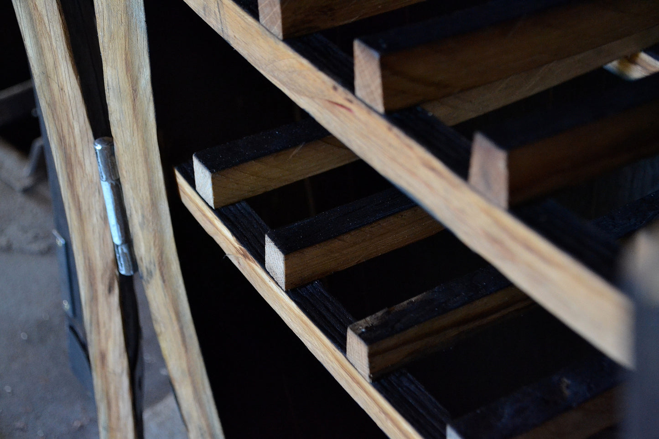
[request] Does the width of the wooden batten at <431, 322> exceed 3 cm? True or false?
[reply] true
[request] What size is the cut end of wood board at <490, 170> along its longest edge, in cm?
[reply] I make the cut end of wood board at <490, 170> about 5.0 cm.
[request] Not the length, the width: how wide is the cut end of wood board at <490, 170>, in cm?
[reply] Around 2.5 cm, I'd say.
